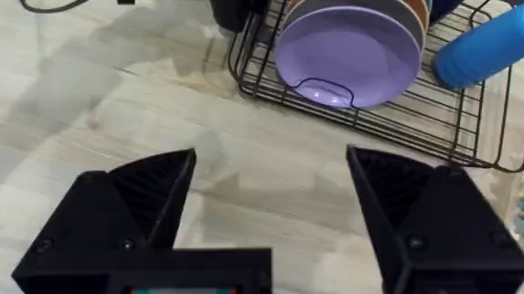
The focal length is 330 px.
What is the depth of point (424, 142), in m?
0.495
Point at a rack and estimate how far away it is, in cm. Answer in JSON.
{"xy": [400, 121], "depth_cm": 50.9}
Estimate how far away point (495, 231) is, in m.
0.128
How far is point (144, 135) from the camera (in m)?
0.445
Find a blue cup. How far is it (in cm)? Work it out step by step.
Location: (495, 43)
Edge pixels: (485, 23), (508, 66)
Size in the image = √((508 − 485)² + (66 − 23)²) = 49 px
Real size ≈ 6.5 cm
Depth = focal length × real size / size in the image = 330 × 6.5 / 49 = 43.8 cm
